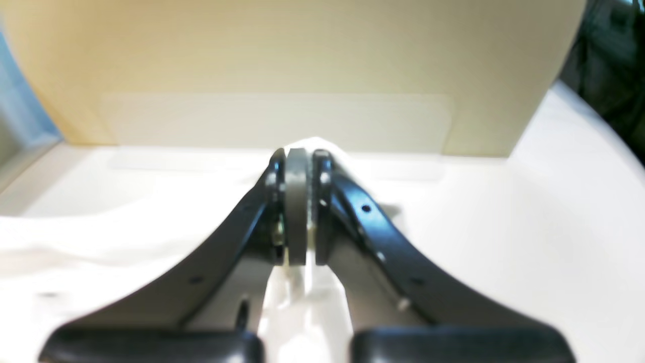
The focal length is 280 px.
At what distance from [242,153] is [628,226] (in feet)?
1.829

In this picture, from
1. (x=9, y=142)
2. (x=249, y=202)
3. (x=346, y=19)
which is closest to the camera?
(x=249, y=202)

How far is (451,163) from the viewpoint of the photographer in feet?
1.500

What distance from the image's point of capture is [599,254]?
13.16 inches

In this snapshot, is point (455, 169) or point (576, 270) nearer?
point (576, 270)

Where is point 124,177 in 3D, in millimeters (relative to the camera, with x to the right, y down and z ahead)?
(-304, -7, 424)

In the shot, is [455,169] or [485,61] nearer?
[485,61]

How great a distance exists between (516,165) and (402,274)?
494 millimetres

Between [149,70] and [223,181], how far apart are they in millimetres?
172

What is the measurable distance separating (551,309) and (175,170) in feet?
1.700

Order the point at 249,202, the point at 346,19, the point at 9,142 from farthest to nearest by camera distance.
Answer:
the point at 9,142 > the point at 346,19 > the point at 249,202

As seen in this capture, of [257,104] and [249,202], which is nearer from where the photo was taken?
[249,202]

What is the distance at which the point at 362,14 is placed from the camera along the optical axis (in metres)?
0.294

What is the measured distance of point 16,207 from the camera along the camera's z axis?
38.0 cm

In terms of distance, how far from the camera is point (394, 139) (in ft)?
1.351

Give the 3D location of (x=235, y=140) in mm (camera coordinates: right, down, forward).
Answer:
(-135, -65, 429)

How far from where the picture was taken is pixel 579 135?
20.23 inches

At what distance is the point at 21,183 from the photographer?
16.31 inches

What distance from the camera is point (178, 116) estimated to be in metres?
0.401

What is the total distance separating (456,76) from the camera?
0.339m

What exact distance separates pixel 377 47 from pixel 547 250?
323mm

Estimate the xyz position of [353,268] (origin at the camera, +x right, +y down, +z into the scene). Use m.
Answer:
(0.009, 0.026, 0.083)

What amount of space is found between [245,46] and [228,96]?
74 mm
